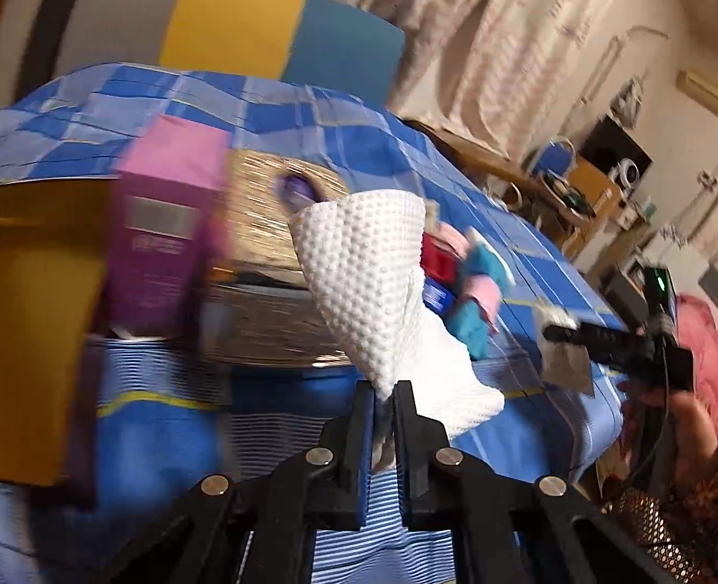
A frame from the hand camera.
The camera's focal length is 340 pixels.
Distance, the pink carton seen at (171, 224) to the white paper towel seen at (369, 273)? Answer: 11.7 centimeters
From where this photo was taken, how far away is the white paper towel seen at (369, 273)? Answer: 10.9 centimeters
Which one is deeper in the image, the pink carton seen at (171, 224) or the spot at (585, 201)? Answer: The spot at (585, 201)
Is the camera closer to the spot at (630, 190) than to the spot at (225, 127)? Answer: No
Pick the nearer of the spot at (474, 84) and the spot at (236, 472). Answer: The spot at (236, 472)
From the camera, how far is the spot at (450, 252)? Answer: 45.0 centimeters
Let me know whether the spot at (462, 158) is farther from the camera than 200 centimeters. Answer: No
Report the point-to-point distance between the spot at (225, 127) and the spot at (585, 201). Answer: 192.9 centimeters
